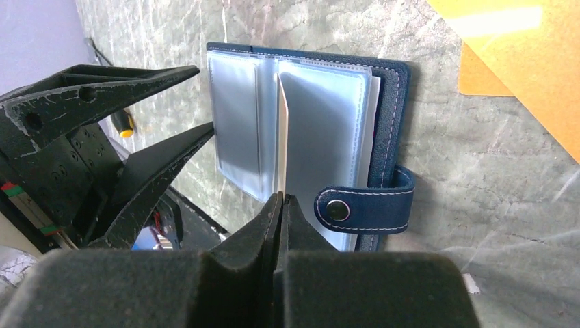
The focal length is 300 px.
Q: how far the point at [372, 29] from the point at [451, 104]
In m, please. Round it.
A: 0.05 m.
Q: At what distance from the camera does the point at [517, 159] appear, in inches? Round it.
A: 4 in.
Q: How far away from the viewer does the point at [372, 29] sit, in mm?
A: 123 mm.
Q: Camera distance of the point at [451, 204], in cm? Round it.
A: 12 cm.
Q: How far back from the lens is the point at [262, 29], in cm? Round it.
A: 17 cm.
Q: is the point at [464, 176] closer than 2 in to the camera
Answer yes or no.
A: No.
